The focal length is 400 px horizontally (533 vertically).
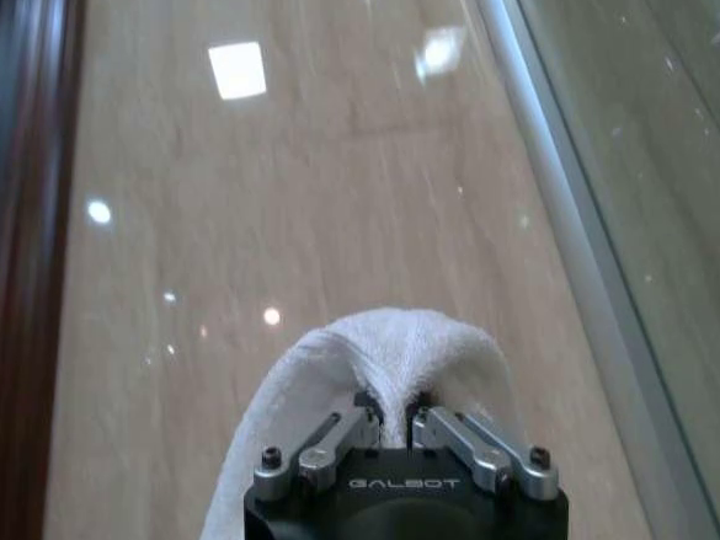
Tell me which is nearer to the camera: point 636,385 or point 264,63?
point 636,385

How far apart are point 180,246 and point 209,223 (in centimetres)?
3.7

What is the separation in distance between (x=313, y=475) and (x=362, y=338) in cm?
9.2

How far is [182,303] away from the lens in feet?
1.417

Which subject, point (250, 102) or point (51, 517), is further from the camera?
point (250, 102)

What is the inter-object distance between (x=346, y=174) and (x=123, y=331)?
0.913ft

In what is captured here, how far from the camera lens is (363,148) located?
20.09 inches

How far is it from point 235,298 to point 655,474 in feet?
1.500

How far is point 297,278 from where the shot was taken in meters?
0.450

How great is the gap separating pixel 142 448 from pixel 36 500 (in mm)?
85

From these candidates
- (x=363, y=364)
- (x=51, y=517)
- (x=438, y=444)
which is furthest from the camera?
(x=51, y=517)

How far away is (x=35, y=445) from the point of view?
367 mm

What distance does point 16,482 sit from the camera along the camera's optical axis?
34.9cm

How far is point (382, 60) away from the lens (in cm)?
55.6

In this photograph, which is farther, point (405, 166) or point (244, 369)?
point (405, 166)

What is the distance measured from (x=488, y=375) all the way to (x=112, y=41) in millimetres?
579

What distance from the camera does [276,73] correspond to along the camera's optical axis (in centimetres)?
53.9

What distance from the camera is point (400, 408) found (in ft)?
0.600

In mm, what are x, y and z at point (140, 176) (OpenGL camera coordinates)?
(-258, 83, -476)

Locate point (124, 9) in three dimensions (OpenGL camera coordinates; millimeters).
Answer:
(-322, 268, -553)

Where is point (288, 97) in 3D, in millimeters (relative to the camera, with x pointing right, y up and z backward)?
(-93, 170, -527)

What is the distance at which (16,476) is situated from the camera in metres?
0.350

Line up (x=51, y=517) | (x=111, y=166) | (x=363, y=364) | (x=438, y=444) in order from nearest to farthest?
(x=438, y=444)
(x=363, y=364)
(x=51, y=517)
(x=111, y=166)
